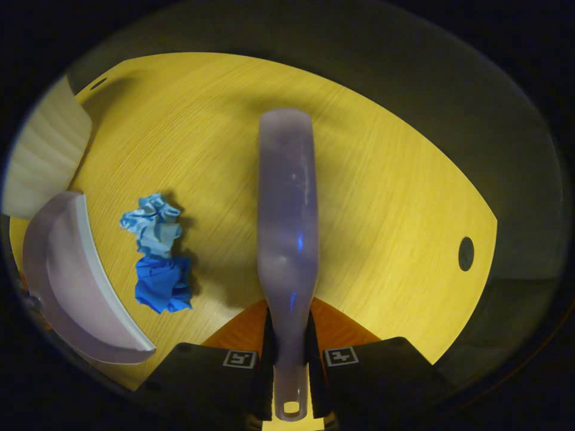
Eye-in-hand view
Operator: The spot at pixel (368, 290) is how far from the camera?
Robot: The depth of the spot at pixel (368, 290) is 16.7 cm.
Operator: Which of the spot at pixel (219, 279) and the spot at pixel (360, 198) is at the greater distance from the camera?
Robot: As for the spot at pixel (219, 279) and the spot at pixel (360, 198), the farther away is the spot at pixel (360, 198).
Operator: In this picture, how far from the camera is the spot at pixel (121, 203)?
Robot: From the lens, the spot at pixel (121, 203) is about 14.0 cm away.
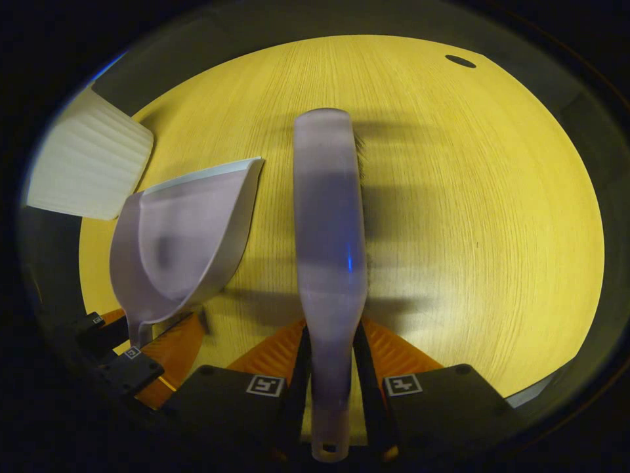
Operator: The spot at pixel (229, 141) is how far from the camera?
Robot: The depth of the spot at pixel (229, 141) is 17.9 cm.
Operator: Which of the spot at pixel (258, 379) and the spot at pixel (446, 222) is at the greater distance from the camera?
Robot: As for the spot at pixel (258, 379) and the spot at pixel (446, 222), the farther away is the spot at pixel (446, 222).
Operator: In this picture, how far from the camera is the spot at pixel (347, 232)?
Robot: From the lens, the spot at pixel (347, 232) is about 9.9 cm away.
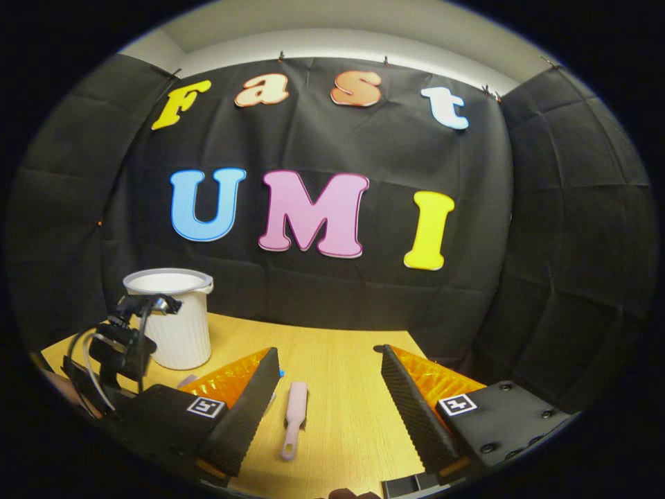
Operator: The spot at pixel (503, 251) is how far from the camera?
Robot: The depth of the spot at pixel (503, 251) is 70.1 cm.
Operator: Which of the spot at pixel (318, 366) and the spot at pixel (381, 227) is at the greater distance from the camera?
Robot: As for the spot at pixel (318, 366) and the spot at pixel (381, 227), the farther away is the spot at pixel (381, 227).
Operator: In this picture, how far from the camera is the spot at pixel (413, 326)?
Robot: From the lens, the spot at pixel (413, 326) is about 74.9 cm away.
